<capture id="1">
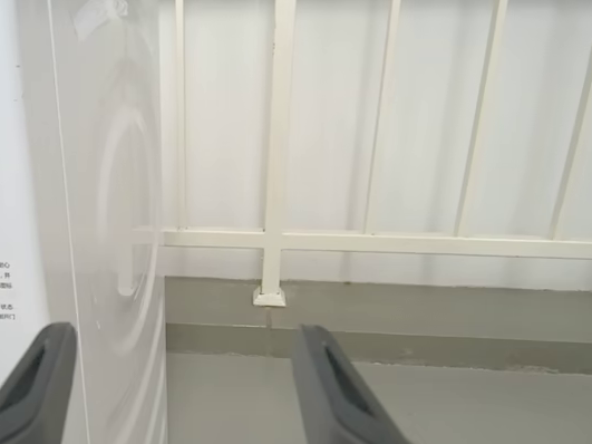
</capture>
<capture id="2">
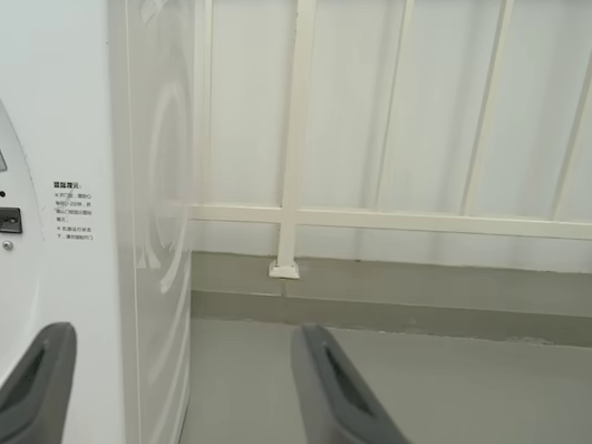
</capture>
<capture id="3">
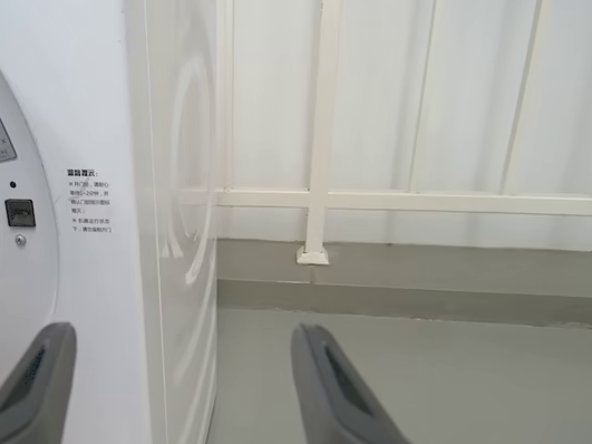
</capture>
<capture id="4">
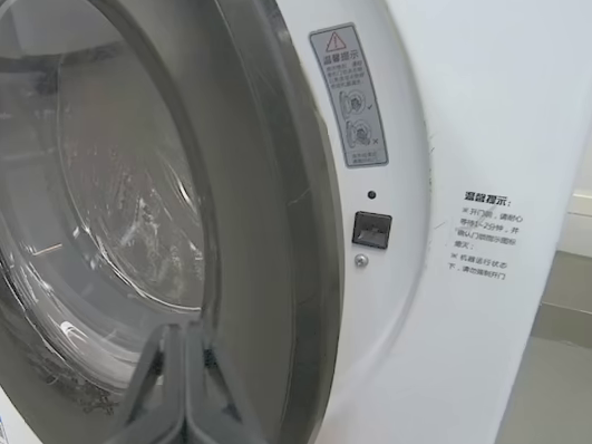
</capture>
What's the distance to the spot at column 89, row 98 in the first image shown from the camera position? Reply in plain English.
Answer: The estimated depth of the spot at column 89, row 98 in the first image shown from the camera is 0.39 m.
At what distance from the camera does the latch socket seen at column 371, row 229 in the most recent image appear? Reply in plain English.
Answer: Along the camera's viewing axis, the latch socket seen at column 371, row 229 in the most recent image is 0.37 m out.
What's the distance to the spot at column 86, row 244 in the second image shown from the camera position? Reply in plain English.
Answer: The spot at column 86, row 244 in the second image shown appears at a camera distance of 0.42 m.
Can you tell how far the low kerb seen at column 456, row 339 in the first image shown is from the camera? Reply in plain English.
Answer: The low kerb seen at column 456, row 339 in the first image shown sits 1.25 m from the camera.
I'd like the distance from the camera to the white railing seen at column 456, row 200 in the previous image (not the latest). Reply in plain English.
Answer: The picture puts the white railing seen at column 456, row 200 in the previous image (not the latest) at a depth of 1.37 m.
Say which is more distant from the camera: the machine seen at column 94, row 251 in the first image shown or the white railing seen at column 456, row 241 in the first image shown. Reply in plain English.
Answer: Between the white railing seen at column 456, row 241 in the first image shown and the machine seen at column 94, row 251 in the first image shown, the one that lies farther from the camera is the white railing.
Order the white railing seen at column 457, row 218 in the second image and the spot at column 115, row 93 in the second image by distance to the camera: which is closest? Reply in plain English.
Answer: Depth-wise, of the white railing seen at column 457, row 218 in the second image and the spot at column 115, row 93 in the second image, the nearer is the spot at column 115, row 93 in the second image.
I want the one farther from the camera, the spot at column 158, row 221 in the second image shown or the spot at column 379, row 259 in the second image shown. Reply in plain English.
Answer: Between the spot at column 158, row 221 in the second image shown and the spot at column 379, row 259 in the second image shown, the one lying at greater depth is the spot at column 379, row 259 in the second image shown.
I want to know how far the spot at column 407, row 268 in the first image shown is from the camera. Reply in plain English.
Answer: The distance between the camera and the spot at column 407, row 268 in the first image shown comes out to 1.47 m.
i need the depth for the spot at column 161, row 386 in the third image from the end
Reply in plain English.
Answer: From where the picture was taken, the spot at column 161, row 386 in the third image from the end is about 0.64 m away.
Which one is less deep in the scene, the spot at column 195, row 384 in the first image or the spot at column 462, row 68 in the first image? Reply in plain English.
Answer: Of the two, the spot at column 195, row 384 in the first image and the spot at column 462, row 68 in the first image, the one nearest the camera is the spot at column 195, row 384 in the first image.
